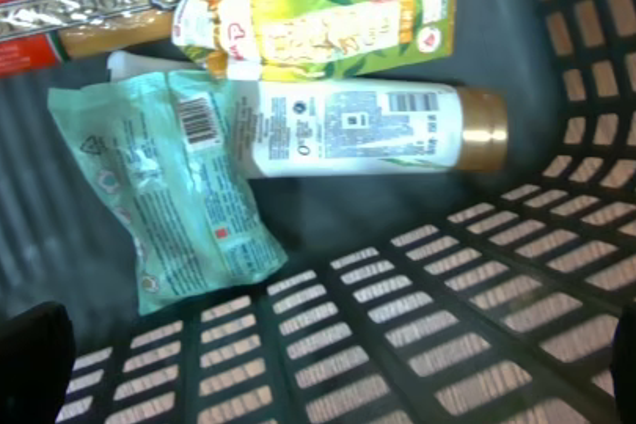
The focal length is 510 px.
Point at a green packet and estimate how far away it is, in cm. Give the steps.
Location: (145, 129)
Opposite edges: (130, 81), (208, 291)
Size in pixels = sqrt((208 - 130)^2 + (291 - 81)^2) = 224 px
Physical size: about 10.7 cm
Depth = focal length * physical size / size in pixels = 510 * 10.7 / 224 = 24.4 cm
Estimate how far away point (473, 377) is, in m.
0.147
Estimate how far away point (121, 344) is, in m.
0.248
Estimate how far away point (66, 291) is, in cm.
26.2
